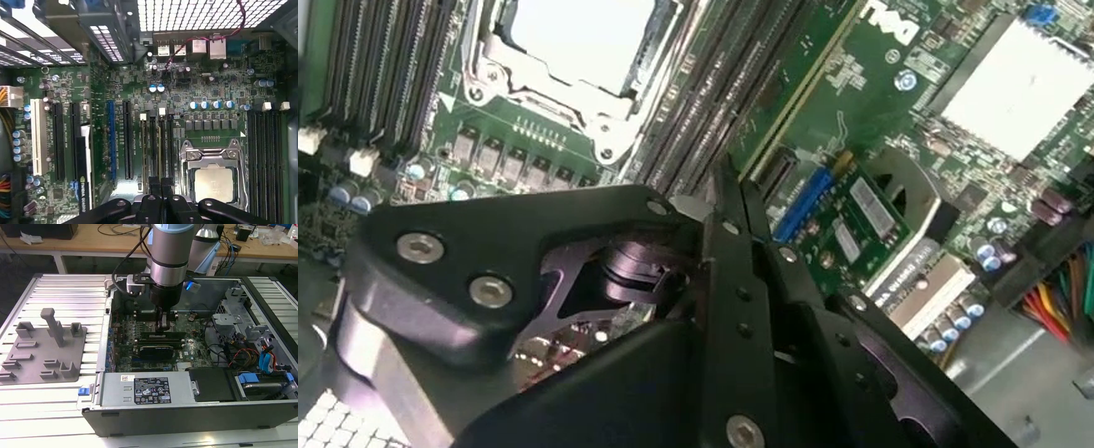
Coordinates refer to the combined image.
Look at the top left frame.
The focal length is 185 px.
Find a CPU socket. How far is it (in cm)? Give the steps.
Location: (211, 172)
Opposite edges: (181, 176), (244, 174)
Size in pixels = √((244 − 181)² + (176 − 174)²) = 63 px
Real size ≈ 7.2 cm
Depth = focal length × real size / size in pixels = 185 × 7.2 / 63 = 21.1 cm
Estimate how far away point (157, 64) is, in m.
0.214
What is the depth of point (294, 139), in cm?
21.0
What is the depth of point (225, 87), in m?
0.215
